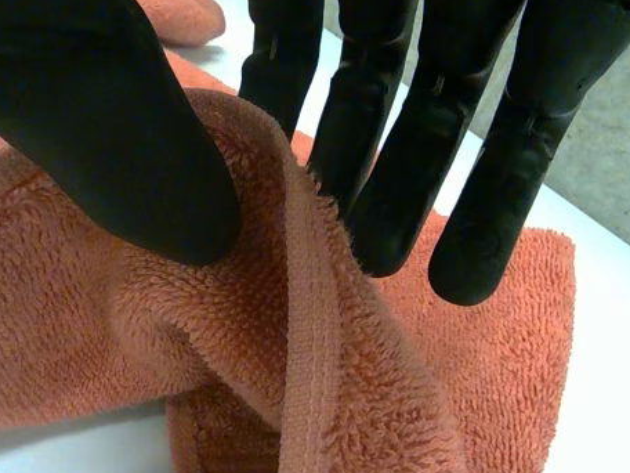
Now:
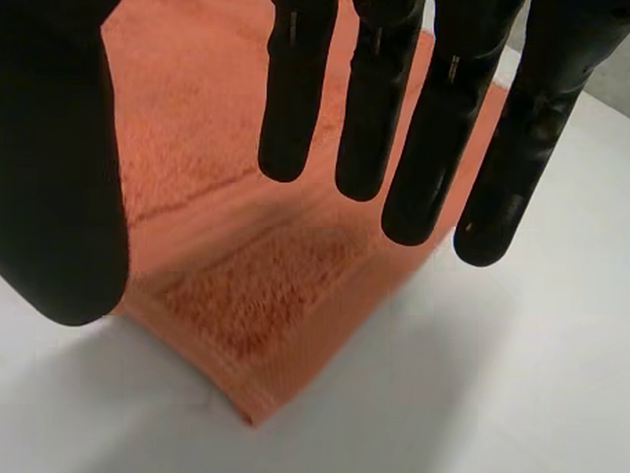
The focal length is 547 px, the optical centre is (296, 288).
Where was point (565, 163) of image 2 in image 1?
out of view
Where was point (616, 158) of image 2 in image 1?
out of view
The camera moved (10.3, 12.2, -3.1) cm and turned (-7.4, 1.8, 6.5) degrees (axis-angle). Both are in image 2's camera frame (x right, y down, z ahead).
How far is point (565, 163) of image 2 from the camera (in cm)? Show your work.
In image 1: out of view, so can't triangulate
Estimated depth ~ 40.6 cm
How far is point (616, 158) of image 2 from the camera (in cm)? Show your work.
In image 1: out of view, so can't triangulate
Estimated depth ~ 44.5 cm
